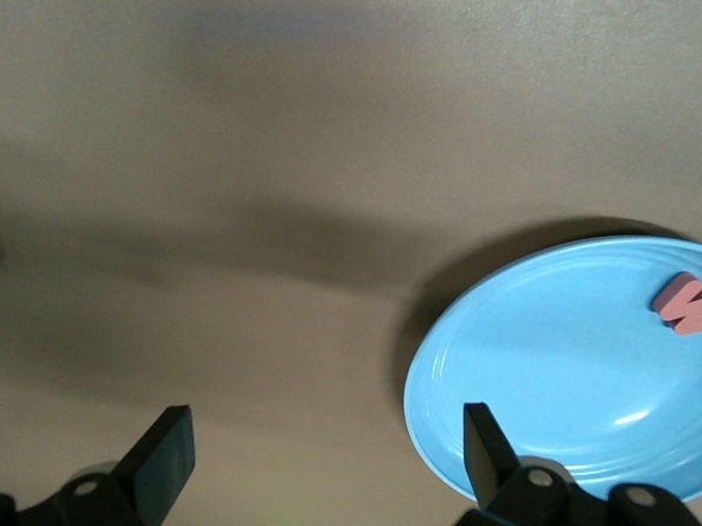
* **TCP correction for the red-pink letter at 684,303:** 169 millimeters to the right, 24 millimeters up
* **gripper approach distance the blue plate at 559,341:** 81 millimeters
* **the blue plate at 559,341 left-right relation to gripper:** right
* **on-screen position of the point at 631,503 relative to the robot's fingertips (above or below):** below
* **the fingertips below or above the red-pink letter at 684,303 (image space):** below
